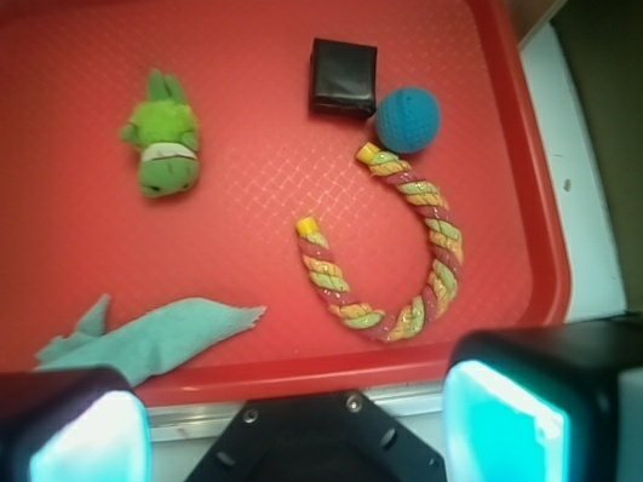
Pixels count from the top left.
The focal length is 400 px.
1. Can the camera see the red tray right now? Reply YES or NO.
YES
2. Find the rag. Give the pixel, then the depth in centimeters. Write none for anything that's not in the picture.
(x=151, y=338), 23.0 centimeters
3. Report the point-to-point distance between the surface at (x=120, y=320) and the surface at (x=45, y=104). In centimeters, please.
Approx. 16.0 centimeters
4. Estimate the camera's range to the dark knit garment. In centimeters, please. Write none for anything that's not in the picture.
none
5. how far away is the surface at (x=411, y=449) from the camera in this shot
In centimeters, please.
Approx. 22.1 centimeters
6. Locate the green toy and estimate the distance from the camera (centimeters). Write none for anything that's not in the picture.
(x=164, y=141), 23.6 centimeters
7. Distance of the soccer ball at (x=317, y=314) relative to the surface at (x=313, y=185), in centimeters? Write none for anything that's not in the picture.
none
